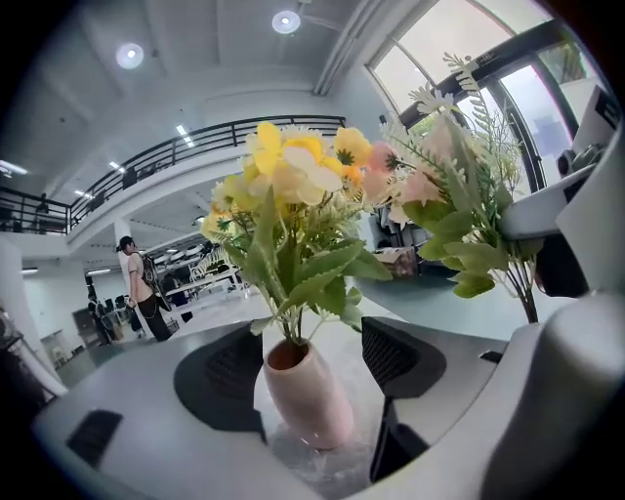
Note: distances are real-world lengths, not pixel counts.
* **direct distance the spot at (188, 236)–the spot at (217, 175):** 1.1 metres.
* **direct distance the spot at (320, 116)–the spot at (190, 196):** 3.3 metres.
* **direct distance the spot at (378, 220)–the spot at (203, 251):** 3.2 metres.
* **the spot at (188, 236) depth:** 2.1 metres.
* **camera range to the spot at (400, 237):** 2.3 metres.
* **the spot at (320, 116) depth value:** 2.7 metres.
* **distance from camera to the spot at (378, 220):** 2.8 metres.
